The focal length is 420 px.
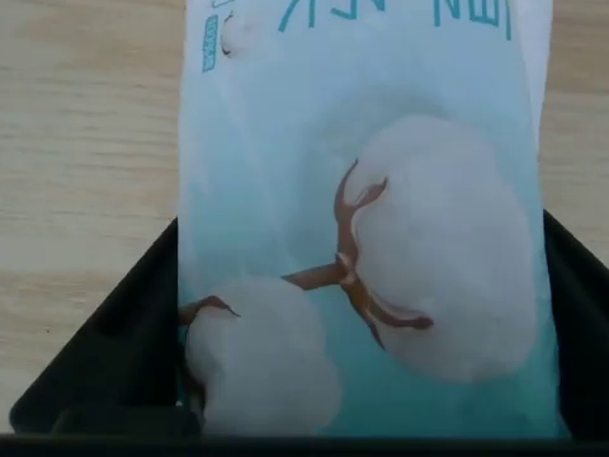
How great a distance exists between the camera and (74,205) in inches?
6.56

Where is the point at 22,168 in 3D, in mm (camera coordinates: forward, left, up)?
(172, 112, 24)

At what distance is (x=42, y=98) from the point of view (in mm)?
177

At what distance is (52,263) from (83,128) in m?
0.055

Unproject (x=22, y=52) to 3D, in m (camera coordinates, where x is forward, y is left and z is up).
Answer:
(0.182, 0.119, 0.075)

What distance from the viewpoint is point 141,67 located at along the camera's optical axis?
174 millimetres

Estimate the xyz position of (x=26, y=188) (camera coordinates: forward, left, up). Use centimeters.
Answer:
(17.0, 11.0, 1.6)

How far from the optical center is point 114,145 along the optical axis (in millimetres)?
169

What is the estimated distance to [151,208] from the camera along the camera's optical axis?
163 mm

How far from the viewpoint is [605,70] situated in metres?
0.152

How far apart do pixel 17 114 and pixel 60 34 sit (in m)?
0.039

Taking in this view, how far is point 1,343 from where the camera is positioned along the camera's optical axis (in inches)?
6.30

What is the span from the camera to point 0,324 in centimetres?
16.1

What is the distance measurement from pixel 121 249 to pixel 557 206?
16.3cm

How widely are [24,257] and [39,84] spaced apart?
0.072m

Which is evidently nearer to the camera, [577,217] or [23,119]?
[577,217]

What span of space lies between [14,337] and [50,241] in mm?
37

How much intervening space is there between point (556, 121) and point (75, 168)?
18.7 cm

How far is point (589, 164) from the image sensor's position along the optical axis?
147 millimetres
